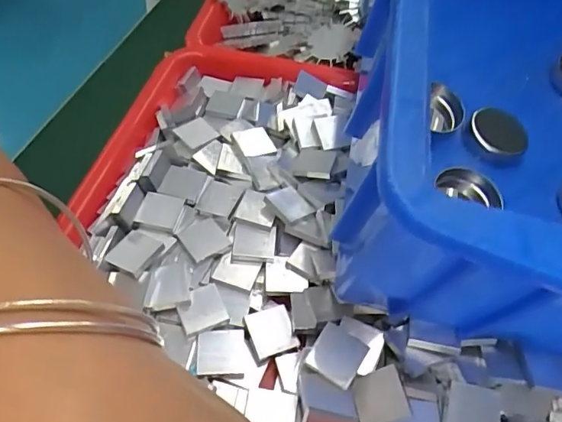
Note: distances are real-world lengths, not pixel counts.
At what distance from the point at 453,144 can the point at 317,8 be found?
0.224 metres

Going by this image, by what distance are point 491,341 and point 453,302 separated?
0.048 meters

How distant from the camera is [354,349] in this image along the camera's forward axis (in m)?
0.204

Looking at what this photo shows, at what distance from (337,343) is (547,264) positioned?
97 millimetres

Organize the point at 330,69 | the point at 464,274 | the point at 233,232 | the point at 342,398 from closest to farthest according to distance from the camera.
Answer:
the point at 464,274
the point at 342,398
the point at 233,232
the point at 330,69

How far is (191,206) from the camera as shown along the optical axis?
255 millimetres

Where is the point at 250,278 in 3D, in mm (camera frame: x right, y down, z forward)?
(-15, 33, 235)

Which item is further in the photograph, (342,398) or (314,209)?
(314,209)

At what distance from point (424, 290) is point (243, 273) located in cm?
9.8

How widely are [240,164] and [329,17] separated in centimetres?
17.8

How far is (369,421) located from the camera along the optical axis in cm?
18.7

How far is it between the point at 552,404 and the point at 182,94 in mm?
265

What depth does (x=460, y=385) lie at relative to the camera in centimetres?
18.9

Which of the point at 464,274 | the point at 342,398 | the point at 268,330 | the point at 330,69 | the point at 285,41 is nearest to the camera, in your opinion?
the point at 464,274

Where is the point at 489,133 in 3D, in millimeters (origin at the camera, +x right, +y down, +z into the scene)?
(107, -40, 247)

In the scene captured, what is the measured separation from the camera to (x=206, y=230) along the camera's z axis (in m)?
0.248

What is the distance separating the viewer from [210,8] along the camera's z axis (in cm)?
39.7

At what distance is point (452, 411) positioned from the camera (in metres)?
0.185

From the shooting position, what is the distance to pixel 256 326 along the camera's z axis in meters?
0.220

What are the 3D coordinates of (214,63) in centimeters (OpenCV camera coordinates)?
(-4.7, -10.3, 33.7)

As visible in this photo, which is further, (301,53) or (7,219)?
(301,53)

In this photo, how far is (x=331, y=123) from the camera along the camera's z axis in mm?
280

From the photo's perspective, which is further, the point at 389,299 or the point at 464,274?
the point at 389,299
